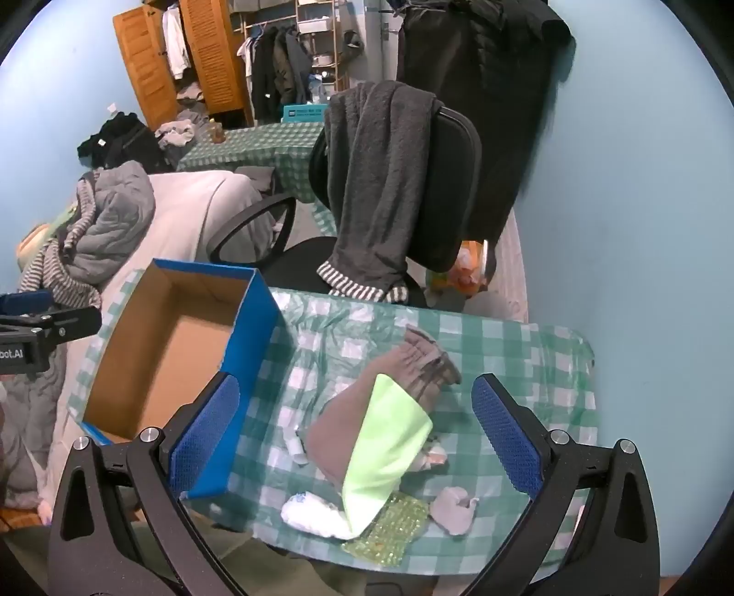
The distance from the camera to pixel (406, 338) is 31.9 cm.
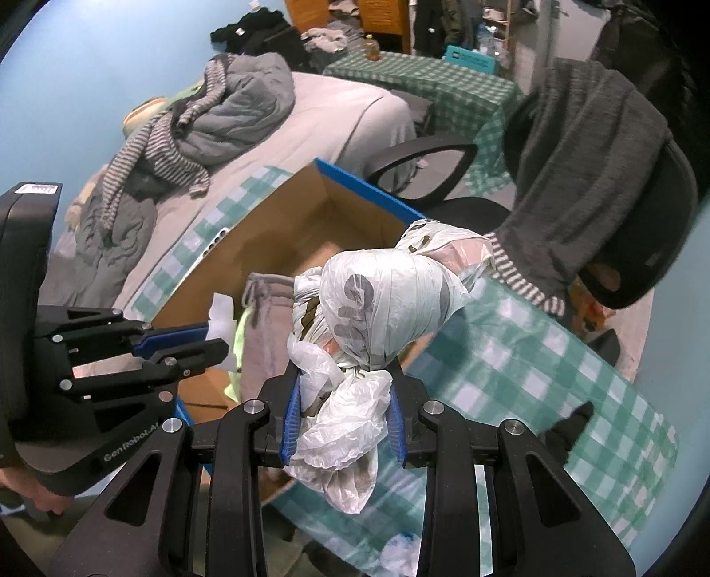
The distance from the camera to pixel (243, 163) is 89.2 cm.
